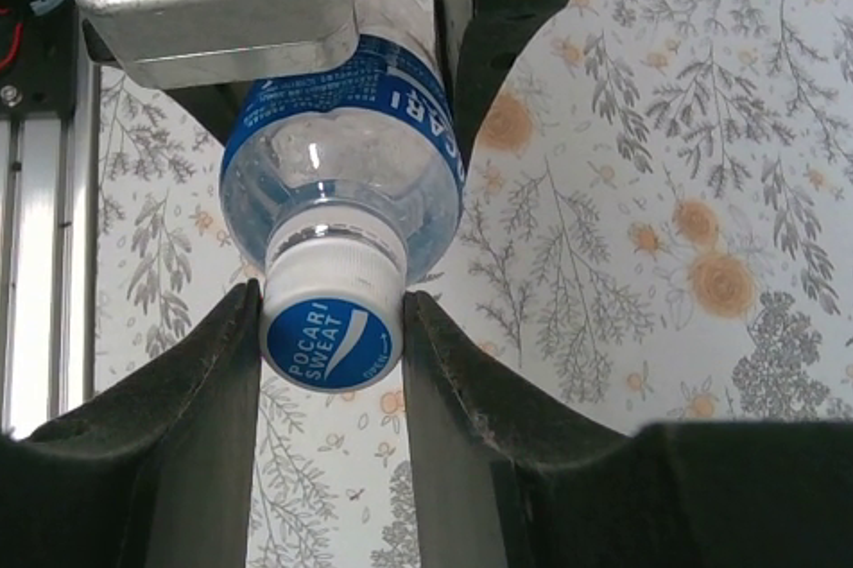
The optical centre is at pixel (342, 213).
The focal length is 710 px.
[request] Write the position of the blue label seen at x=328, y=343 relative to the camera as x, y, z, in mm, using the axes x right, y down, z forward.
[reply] [-3, 25, 137]
